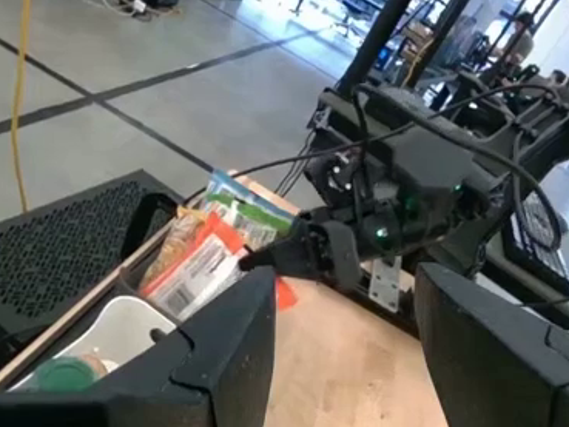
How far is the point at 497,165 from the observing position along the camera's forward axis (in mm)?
511

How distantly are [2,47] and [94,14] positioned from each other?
119.2 cm

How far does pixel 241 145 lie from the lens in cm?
309.0

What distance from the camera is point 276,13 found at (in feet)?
17.077

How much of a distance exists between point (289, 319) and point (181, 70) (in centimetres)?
331.6

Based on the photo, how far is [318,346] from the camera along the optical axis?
0.658 m

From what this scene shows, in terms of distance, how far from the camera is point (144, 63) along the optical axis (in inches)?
135.65

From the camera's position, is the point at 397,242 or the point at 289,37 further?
the point at 289,37

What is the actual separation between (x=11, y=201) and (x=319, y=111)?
128.9 cm

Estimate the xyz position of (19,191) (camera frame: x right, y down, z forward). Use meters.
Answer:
(-1.001, -0.083, 1.898)

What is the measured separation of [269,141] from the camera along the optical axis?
3364 millimetres

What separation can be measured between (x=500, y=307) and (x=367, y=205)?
398mm

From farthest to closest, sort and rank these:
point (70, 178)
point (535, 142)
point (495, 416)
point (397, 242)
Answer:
point (70, 178) > point (535, 142) > point (397, 242) > point (495, 416)

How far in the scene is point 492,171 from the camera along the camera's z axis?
505mm

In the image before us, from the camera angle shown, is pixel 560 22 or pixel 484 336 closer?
pixel 484 336

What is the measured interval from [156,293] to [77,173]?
6.067ft

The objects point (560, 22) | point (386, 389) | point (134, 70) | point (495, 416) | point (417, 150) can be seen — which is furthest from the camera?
point (560, 22)

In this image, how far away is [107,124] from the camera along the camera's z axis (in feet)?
8.529

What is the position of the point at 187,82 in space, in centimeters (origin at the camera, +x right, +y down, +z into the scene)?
(-68.3, -92.7, 350.6)

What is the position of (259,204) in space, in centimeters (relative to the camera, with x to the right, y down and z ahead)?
(-2.9, -1.1, 59.2)

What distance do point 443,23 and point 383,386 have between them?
0.687 m

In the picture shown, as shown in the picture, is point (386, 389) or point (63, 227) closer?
point (386, 389)

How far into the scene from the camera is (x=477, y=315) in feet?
0.255
